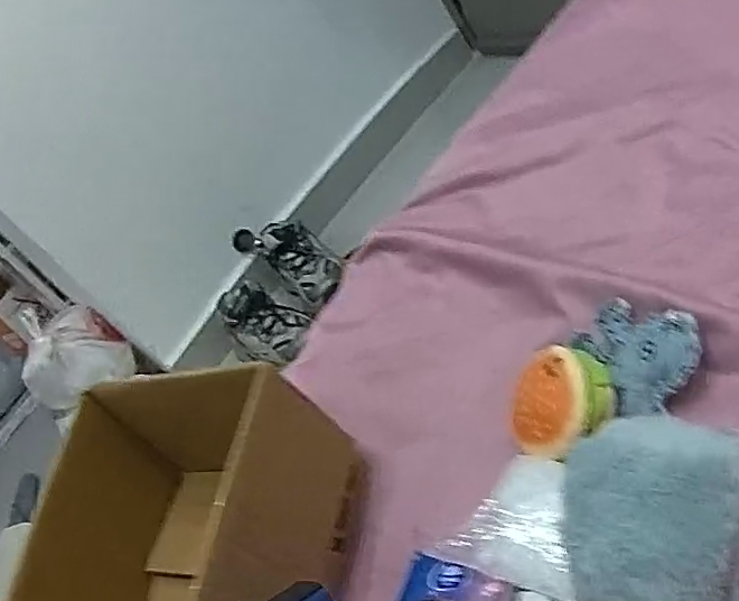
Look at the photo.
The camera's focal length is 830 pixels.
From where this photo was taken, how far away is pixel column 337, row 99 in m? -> 1.52
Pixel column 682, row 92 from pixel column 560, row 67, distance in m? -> 0.12
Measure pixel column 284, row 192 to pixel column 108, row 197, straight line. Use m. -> 0.34
